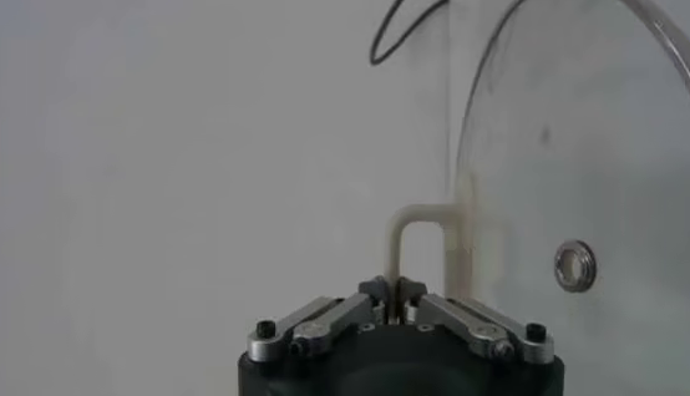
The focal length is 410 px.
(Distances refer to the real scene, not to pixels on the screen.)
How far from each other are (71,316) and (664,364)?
664mm

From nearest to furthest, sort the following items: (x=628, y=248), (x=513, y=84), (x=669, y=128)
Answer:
(x=669, y=128), (x=628, y=248), (x=513, y=84)

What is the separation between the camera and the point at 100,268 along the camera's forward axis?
0.576 meters

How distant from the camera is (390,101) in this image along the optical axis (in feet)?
1.861

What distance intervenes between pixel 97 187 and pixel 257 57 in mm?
278

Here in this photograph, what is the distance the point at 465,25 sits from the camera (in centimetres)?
48.0

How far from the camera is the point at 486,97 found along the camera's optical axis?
41.3cm

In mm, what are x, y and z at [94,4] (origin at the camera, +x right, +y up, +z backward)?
(-332, 256, -550)

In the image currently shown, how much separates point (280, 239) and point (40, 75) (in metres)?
0.385

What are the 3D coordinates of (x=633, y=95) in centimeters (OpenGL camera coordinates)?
(14.4, 5.1, -19.4)

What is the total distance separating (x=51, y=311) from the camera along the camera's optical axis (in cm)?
58.2

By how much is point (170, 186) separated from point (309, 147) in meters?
0.196

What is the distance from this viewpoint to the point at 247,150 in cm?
56.7

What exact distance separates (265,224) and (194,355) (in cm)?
20.8

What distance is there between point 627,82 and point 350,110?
0.398m

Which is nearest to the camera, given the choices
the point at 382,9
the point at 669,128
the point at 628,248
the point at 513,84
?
the point at 669,128

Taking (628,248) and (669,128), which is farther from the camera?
(628,248)

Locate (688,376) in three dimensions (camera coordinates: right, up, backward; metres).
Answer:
(0.144, -0.075, -0.165)

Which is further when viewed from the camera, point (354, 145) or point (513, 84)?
point (354, 145)

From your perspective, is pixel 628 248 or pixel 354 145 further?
pixel 354 145

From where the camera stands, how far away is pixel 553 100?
275 mm

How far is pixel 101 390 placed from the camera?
0.590m

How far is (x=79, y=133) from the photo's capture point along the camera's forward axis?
1.850 feet
